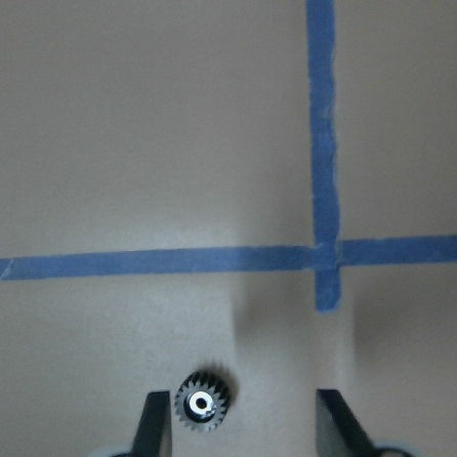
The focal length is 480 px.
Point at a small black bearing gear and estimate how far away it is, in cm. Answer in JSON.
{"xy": [203, 393], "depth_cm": 19.4}
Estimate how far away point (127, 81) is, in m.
0.193
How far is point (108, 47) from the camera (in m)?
0.193
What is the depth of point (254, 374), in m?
0.196
